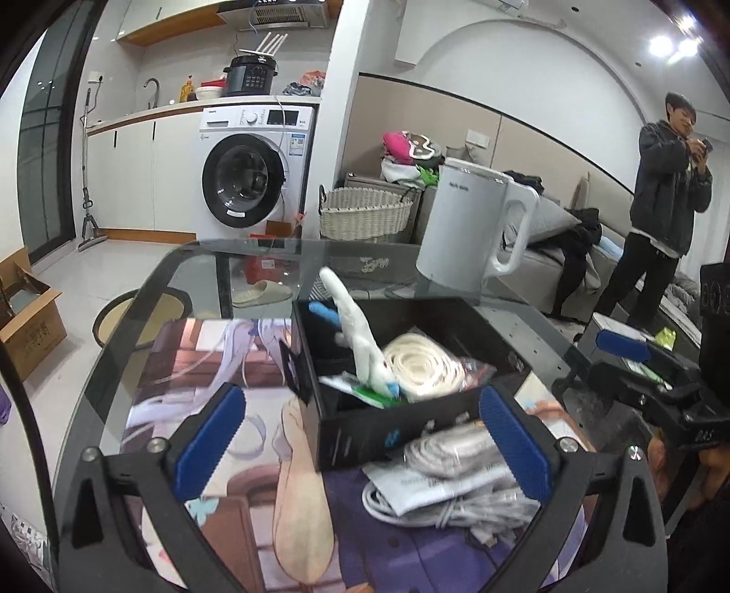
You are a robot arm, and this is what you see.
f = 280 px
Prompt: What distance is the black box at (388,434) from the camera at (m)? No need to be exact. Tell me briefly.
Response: About 0.17 meters from the camera.

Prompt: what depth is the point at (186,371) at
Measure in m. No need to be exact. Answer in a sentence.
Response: The point at (186,371) sits about 0.23 meters away.

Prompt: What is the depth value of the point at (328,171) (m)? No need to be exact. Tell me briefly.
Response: Roughly 1.28 meters.

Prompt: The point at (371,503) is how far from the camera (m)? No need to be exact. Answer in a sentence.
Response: The depth is 0.15 meters.

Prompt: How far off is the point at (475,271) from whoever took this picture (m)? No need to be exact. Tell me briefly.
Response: 0.48 meters or so.

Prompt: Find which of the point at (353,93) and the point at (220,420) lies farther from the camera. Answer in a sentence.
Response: The point at (353,93) is further.

